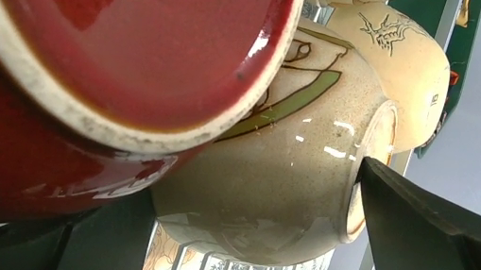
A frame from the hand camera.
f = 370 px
Query: Sideways distance, fingertips to the beige bowl at [269, 195]? Answer in a sentence.
Result: To be in line with the beige bowl at [269, 195], the fingertips should slide 0.4 centimetres right.
